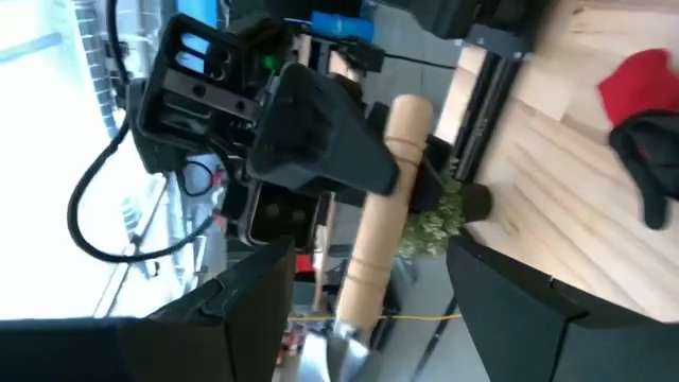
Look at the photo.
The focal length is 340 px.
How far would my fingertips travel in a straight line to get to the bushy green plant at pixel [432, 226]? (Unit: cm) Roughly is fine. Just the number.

42

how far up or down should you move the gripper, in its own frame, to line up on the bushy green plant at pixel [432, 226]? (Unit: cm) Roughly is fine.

down: 16

